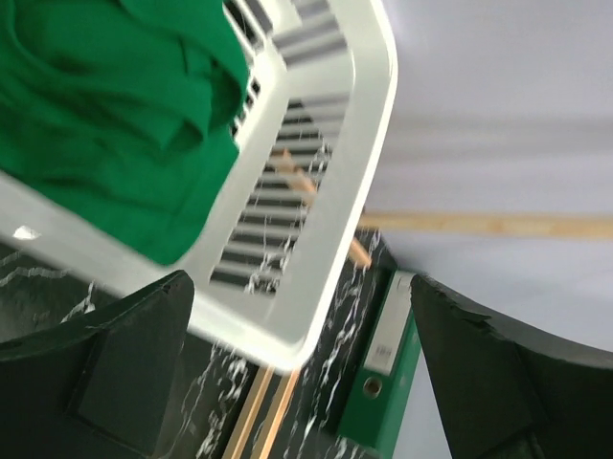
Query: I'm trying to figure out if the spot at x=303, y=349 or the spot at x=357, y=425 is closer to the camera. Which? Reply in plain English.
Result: Measured from the camera, the closer of the spot at x=303, y=349 and the spot at x=357, y=425 is the spot at x=303, y=349.
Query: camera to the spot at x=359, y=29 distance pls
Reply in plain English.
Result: The estimated depth of the spot at x=359, y=29 from the camera is 34 centimetres.
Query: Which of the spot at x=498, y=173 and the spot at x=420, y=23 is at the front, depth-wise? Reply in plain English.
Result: Between the spot at x=420, y=23 and the spot at x=498, y=173, the nearer to the camera turns out to be the spot at x=420, y=23.
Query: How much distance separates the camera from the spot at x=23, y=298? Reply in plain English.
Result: The z-distance from the camera to the spot at x=23, y=298 is 25 centimetres.
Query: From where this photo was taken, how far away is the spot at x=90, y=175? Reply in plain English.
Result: The camera sees the spot at x=90, y=175 at a depth of 21 centimetres.
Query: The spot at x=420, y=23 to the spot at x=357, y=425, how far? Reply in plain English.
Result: In the real scene, the spot at x=420, y=23 and the spot at x=357, y=425 are separated by 55 centimetres, point to point.
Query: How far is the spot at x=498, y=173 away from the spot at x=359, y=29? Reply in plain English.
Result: The segment joining the spot at x=498, y=173 and the spot at x=359, y=29 has a length of 25 centimetres.
